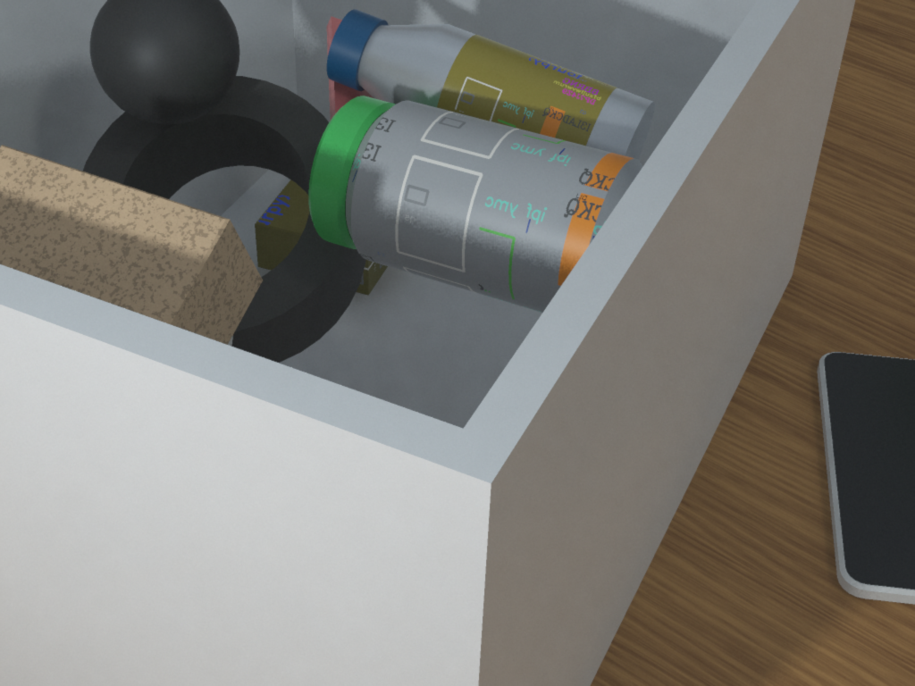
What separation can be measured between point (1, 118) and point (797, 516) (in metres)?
0.371

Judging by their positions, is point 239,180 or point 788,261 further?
point 239,180

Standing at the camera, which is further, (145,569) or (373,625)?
(145,569)

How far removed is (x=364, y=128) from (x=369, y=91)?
0.211 ft

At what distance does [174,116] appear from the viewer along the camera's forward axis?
55.1cm

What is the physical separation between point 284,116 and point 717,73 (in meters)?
0.188

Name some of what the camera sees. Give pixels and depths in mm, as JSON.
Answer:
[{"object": "jar", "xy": [462, 197], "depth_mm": 495}, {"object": "box", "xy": [123, 246], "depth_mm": 427}]

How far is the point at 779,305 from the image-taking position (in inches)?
28.78

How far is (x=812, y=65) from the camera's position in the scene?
0.589 meters

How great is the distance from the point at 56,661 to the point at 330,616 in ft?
0.448

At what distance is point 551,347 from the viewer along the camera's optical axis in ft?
1.202

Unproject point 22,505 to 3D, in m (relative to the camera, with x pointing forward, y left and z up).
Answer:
(0.429, 0.129, -0.048)

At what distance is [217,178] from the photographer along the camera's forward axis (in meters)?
0.755

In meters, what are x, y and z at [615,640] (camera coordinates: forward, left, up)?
(0.570, -0.062, -0.118)

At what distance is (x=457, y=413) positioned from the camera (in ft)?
2.167

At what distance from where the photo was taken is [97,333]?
36.5 cm

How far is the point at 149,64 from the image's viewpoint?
1.747 ft
